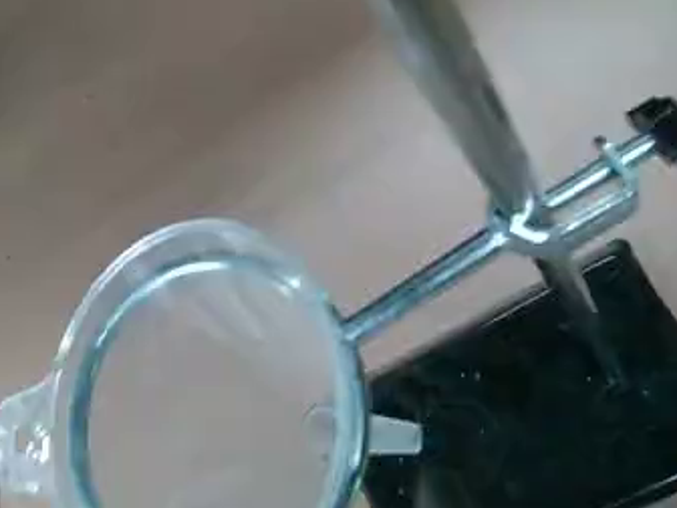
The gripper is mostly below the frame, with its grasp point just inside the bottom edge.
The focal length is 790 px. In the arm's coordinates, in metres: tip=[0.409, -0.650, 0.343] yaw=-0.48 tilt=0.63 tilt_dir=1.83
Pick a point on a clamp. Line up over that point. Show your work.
Clamp: at (559, 224)
Going straight down, the gripper lands at: (262, 489)
Offset right in the image ~ 0.069 m
Offset up in the image ~ 0.050 m
Image right, in the arm's axes = (cos(yaw), sin(yaw)) = (cos(-0.48), sin(-0.48)) = (0.887, -0.462)
Image up, in the arm's axes = (-sin(yaw), cos(yaw)) = (0.462, 0.887)
Move = offset right * image right + offset up * image up = 0.069 * (0.887, -0.462) + 0.050 * (0.462, 0.887) = (0.084, 0.012) m
Goal = tip + move = (0.409, -0.650) + (0.084, 0.012) = (0.493, -0.638) m
Distance to move = sqrt(0.084**2 + 0.012**2) = 0.085 m
Already lined up (within 0.02 m)? 0.085 >= 0.02, so no
